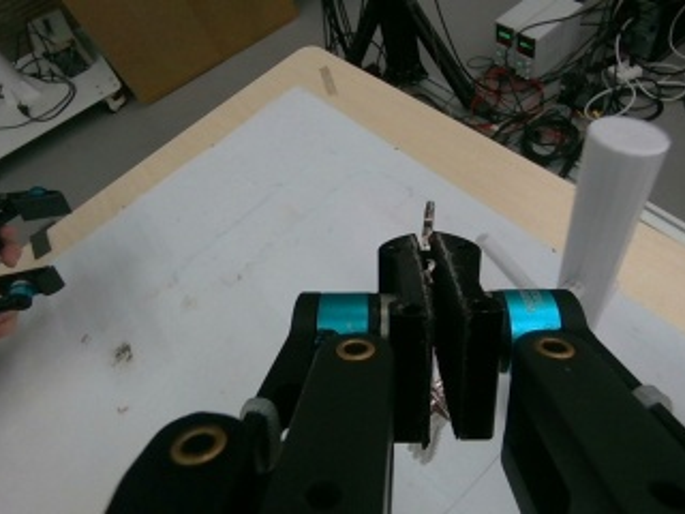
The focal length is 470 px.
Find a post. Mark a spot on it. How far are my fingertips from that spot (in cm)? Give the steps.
Where the fingertips would meet: pixel (413, 283), depth: about 11.2 cm
Post: pixel (613, 198), depth: about 12.8 cm
Forward = object depth - fingertip depth = 12.8 - 11.2 = 1.6 cm
Right of the fingertips: about 5.7 cm
Down from the fingertips: about -2.3 cm
Total distance = sqrt(forward^2 + right^2 + down^2) = sqrt(1.6^2 + 5.7^2 + (-2.3)^2) = 6.4 cm
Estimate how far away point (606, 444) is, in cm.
5.1
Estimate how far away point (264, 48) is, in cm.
199.2
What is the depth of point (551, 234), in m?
0.411
